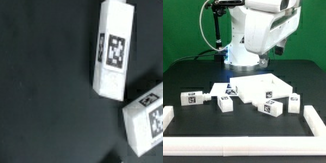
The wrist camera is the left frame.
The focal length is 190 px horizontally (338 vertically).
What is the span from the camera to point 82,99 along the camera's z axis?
0.249 metres

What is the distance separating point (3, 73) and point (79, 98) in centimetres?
9.7

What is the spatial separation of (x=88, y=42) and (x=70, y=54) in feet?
0.081

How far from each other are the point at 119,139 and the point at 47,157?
101mm

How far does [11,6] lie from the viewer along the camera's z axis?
224 mm

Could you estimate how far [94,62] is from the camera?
24.8cm

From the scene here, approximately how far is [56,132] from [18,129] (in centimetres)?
4.9

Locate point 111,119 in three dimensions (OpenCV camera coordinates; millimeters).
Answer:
(41, 29, 258)

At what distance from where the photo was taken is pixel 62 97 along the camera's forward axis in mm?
243

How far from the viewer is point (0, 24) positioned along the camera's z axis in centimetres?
22.3

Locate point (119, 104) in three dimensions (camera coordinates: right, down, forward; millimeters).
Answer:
(52, 17, 259)

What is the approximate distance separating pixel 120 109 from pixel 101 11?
80 mm

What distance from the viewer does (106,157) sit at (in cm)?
26.1

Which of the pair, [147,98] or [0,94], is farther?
[147,98]

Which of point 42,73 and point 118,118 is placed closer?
point 42,73

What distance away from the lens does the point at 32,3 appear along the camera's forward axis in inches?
8.99

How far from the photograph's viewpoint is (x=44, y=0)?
9.08 inches

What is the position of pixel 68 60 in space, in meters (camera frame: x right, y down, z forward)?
(-0.017, -0.015, 0.242)

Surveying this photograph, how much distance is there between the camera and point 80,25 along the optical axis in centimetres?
24.1

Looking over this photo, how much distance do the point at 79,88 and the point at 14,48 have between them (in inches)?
3.37
